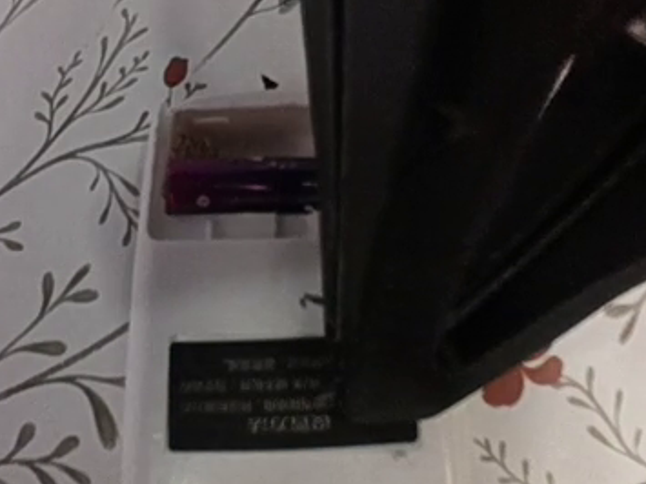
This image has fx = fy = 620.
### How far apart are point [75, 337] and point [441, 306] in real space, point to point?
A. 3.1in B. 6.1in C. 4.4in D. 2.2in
A

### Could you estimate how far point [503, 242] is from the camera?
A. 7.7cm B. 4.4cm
A

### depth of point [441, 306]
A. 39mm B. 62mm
B

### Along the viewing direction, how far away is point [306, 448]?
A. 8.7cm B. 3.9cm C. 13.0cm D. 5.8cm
A

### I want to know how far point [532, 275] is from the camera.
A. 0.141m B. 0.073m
B

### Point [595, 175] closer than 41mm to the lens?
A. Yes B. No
B

